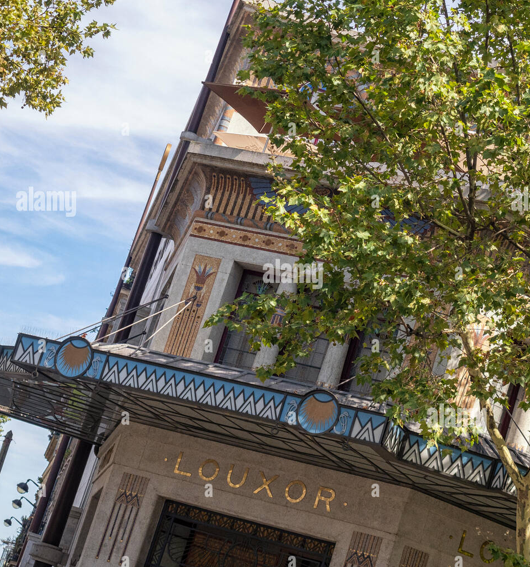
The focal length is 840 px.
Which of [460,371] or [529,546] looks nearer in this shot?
[529,546]

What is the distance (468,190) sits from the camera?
13.2 meters

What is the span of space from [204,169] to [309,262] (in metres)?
6.40

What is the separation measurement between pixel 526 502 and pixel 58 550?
14826 millimetres

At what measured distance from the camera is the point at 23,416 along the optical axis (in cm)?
1813

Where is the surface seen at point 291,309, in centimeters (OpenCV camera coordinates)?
(34, 34, 1090)

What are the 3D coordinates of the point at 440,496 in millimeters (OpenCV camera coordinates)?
(2791, 3382, 13147)

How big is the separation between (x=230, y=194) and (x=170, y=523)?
6055 millimetres

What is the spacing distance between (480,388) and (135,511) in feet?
22.5

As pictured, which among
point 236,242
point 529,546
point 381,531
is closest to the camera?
point 529,546

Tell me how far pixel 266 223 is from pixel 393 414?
21.8ft

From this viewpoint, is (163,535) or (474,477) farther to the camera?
(163,535)

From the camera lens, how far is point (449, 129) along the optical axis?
11754 millimetres

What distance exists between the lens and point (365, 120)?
11.6m

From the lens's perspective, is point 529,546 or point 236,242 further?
point 236,242

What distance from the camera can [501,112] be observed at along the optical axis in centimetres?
940

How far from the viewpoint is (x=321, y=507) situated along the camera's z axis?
1342 centimetres

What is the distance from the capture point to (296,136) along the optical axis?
11911mm

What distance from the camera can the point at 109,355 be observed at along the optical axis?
12.0 meters

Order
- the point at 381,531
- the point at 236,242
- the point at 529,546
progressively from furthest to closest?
the point at 236,242 → the point at 381,531 → the point at 529,546

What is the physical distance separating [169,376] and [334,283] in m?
2.86

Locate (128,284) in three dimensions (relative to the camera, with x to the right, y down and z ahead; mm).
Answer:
(-5322, 58, 32919)

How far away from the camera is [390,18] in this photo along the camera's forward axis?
10.3m
